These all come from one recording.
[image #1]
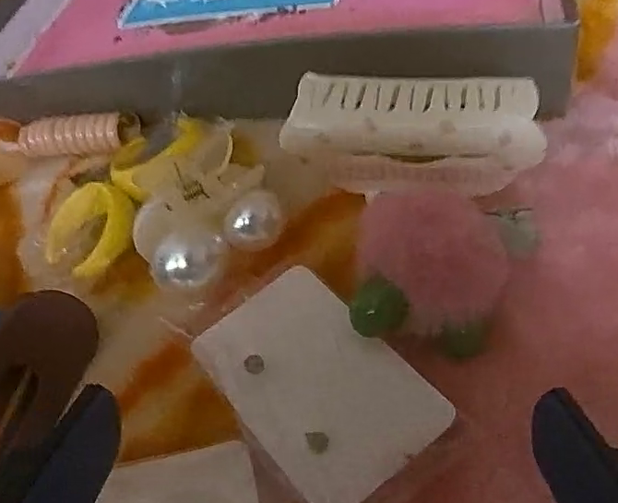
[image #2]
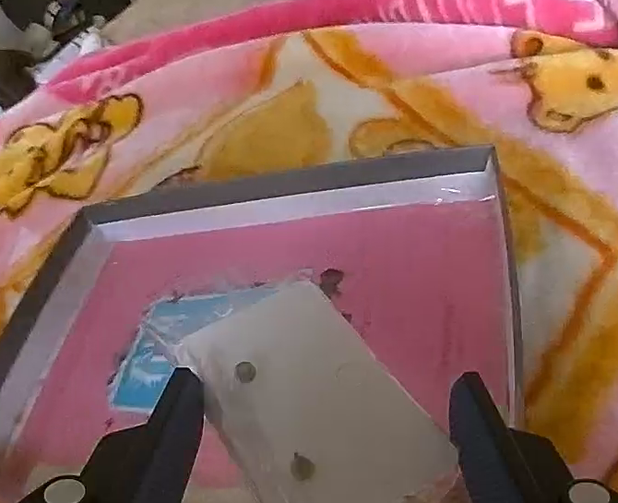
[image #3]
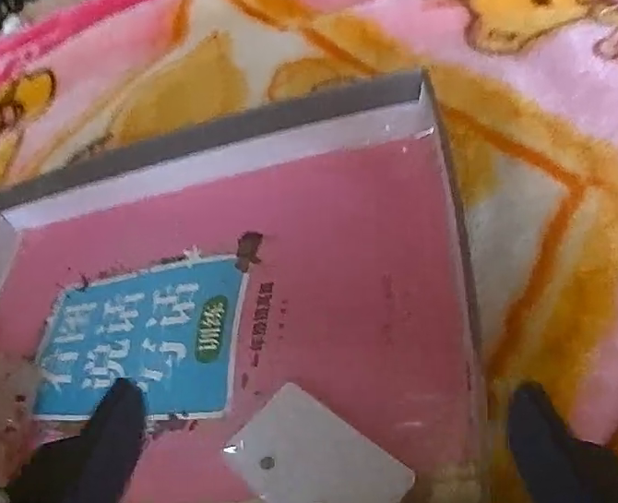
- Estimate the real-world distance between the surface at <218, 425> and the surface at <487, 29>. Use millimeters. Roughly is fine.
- 274 millimeters
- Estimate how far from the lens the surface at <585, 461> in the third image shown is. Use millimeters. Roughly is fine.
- 82 millimeters
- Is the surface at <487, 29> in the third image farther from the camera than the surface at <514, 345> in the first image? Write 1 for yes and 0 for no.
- 1
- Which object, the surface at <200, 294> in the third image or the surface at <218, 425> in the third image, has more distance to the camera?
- the surface at <200, 294> in the third image
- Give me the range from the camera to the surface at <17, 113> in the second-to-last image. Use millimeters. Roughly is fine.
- 634 millimeters
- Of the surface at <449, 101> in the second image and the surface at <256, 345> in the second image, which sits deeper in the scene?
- the surface at <449, 101> in the second image
